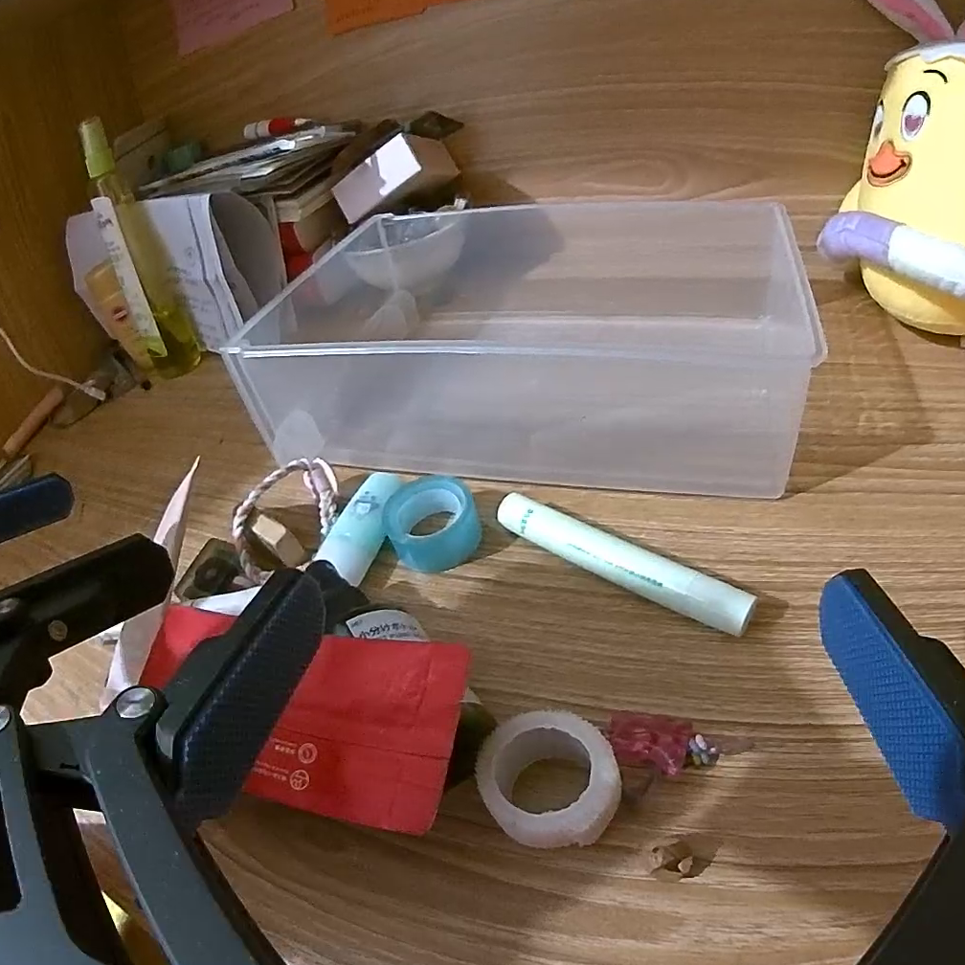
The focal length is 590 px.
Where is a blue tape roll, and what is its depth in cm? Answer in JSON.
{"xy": [437, 494], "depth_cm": 24.5}
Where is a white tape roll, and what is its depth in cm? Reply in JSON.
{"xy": [533, 736], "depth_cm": 14.8}
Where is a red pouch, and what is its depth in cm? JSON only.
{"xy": [358, 745], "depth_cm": 12.8}
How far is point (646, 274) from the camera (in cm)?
34.6
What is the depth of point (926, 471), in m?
0.23
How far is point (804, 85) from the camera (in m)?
0.34
